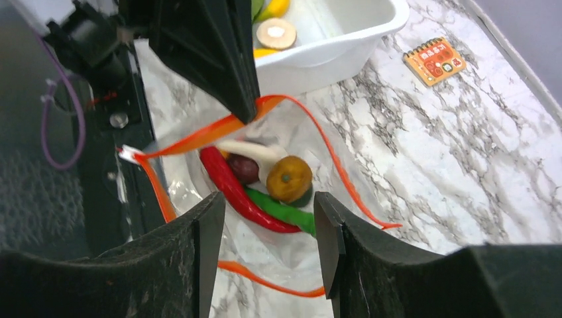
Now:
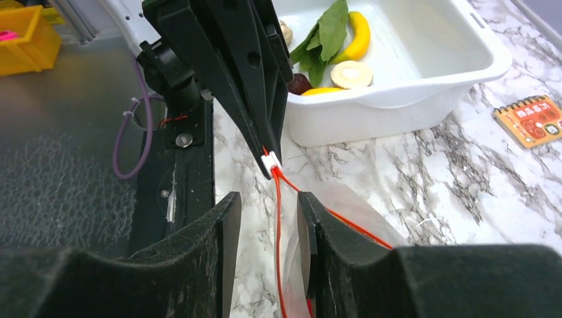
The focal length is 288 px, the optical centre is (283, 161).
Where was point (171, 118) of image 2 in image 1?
[99, 99]
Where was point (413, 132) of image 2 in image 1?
[338, 83]
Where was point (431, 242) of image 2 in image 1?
[360, 178]
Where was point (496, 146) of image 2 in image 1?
[406, 87]
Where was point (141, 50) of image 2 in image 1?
[48, 31]
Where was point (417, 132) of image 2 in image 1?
[342, 83]
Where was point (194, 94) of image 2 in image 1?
[119, 70]
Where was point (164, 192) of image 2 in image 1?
[110, 174]
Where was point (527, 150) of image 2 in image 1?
[430, 88]
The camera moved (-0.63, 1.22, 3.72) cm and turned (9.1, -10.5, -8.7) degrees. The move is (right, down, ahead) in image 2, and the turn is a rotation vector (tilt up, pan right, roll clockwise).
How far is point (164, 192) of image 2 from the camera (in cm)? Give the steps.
Same point in image 1: (110, 174)
Lens distortion: small
Corrected for the turn = (110, 174) rotated by (-9.1, 10.5, 8.7) degrees = (170, 197)
Shift in x = 170 - 164 = 6 px, too small to triangulate
Depth by eye: about 45.6 cm
